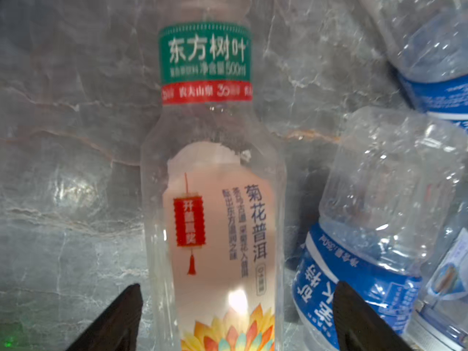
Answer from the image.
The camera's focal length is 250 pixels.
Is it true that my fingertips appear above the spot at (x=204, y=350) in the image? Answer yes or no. yes
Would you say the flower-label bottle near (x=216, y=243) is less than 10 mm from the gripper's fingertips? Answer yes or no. no
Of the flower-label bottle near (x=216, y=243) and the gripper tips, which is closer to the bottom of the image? the gripper tips
